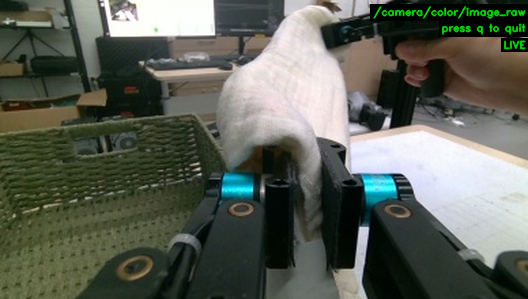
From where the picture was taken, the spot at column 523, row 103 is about 10.9 inches away.
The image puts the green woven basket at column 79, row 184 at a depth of 16.9 inches.
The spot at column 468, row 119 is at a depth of 118.7 inches.
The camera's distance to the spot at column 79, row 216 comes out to 16.0 inches.
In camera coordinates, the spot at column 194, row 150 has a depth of 18.8 inches.
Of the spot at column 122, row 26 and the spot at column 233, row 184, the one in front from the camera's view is the spot at column 233, row 184.
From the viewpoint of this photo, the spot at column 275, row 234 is 3.3 inches away.
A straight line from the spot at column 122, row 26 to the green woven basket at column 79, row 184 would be 58.6 inches long.
